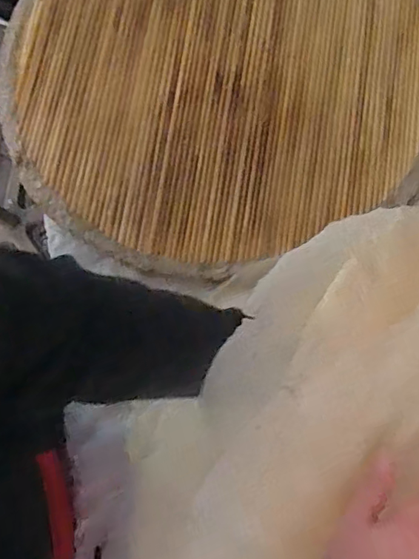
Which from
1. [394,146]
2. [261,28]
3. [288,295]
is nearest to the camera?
[288,295]

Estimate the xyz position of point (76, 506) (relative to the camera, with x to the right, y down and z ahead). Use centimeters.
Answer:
(-14.2, 24.6, 57.2)

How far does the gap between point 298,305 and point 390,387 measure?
11.1 cm

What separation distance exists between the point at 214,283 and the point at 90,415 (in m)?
0.207

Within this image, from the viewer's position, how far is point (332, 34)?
0.617 meters

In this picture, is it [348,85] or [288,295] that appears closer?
[288,295]

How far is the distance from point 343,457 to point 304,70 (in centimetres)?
50.0

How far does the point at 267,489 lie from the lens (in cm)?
42.6

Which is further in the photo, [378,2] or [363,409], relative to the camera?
[378,2]

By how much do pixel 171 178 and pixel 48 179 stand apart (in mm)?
161

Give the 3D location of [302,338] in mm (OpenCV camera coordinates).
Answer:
(79, 47, 383)

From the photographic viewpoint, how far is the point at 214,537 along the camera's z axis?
1.499 ft

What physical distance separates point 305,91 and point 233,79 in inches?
4.11

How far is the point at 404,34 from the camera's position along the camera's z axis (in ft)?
1.983

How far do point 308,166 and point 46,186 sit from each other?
0.345m

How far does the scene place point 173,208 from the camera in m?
0.604

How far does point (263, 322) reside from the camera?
377 millimetres

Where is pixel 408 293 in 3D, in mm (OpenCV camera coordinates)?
(181, 12, 403)

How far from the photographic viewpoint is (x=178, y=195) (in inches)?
23.96

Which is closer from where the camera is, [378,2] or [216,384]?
[216,384]

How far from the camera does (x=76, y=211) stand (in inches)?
24.24

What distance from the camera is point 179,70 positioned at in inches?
25.32

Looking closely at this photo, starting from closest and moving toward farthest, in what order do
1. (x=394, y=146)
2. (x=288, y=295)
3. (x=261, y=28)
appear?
(x=288, y=295) < (x=394, y=146) < (x=261, y=28)
